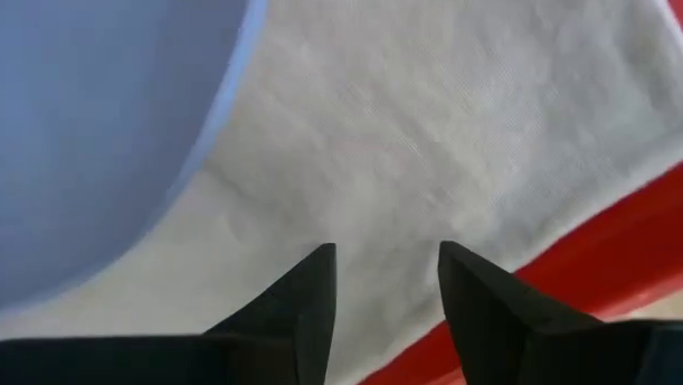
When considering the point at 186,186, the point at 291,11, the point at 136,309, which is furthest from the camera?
the point at 136,309

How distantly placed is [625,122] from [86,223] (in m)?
0.164

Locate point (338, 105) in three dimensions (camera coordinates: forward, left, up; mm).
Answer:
(100, 1, 24)

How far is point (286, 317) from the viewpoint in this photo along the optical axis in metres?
0.063

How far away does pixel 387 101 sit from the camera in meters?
0.099

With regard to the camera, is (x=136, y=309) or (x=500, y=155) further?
(x=136, y=309)

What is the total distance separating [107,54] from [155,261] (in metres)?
0.066

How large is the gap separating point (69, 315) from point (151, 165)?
0.075 meters

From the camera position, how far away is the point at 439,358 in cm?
11.9

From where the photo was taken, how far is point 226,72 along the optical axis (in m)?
0.097

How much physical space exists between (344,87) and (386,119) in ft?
0.047

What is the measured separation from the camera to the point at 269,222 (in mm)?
116

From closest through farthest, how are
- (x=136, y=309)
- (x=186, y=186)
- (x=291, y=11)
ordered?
(x=291, y=11) → (x=186, y=186) → (x=136, y=309)

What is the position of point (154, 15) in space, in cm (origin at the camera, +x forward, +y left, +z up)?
(9.2, 4.7, 4.4)

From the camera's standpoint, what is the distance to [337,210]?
0.114 m

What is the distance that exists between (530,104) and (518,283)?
0.051m

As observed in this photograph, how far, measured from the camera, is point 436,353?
0.396 ft

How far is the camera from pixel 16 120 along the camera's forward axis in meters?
0.105

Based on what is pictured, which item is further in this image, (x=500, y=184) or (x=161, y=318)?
(x=161, y=318)

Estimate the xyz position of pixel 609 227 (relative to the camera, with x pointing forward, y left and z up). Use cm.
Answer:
(10.1, -7.8, -1.0)

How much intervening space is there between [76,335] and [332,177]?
119 millimetres

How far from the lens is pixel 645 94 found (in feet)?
0.310

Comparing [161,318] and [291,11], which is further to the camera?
[161,318]
